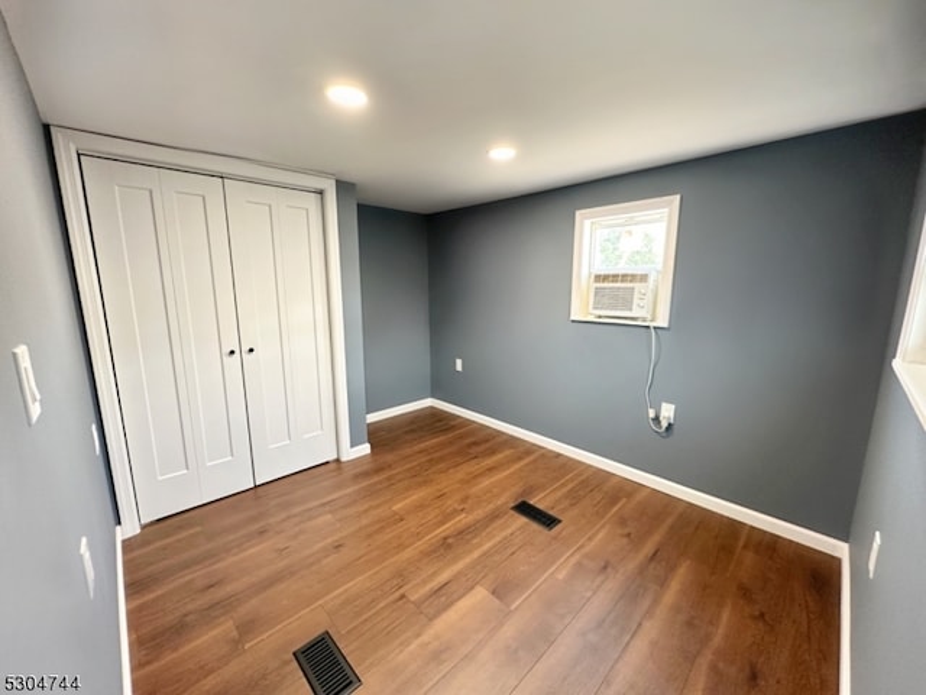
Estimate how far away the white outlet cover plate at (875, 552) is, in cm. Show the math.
Endpoints: (878, 531), (869, 578)
Actual size: about 16.8 cm
Apparent size = sqrt((878 - 869)^2 + (578 - 531)^2) = 48 px
Focal length: about 380 px
Distance = focal length * actual size / apparent size = 380 * 16.8 / 48 = 133.0 cm
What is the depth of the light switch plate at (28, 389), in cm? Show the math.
Endpoints: (19, 345), (37, 421)
Actual size: about 15.4 cm
Apparent size = sqrt((37 - 19)^2 + (421 - 345)^2) = 78 px
Distance = focal length * actual size / apparent size = 380 * 15.4 / 78 = 75.0 cm
